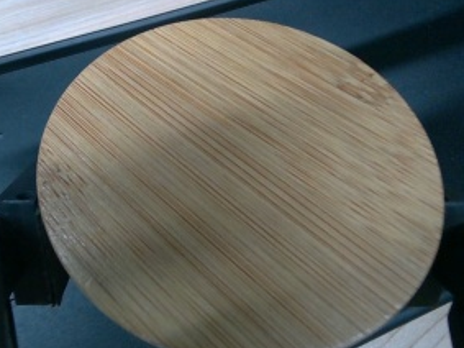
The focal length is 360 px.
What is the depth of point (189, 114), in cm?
7.8
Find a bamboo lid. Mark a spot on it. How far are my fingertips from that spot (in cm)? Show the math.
Where the fingertips would meet: pixel (213, 162), depth ≈ 11.2 cm
Bamboo lid: pixel (241, 189), depth ≈ 7.1 cm
Ahead = object depth - fingertip depth = 7.1 - 11.2 = -4.1 cm
Right of the fingertips ≈ 0.2 cm
Down from the fingertips ≈ 0.5 cm
Straight-line distance = √(ahead² + right² + down²) = √((-4.1)² + 0.2² + 0.5²) = 4.1 cm
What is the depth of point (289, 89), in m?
0.08
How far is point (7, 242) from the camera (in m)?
0.08
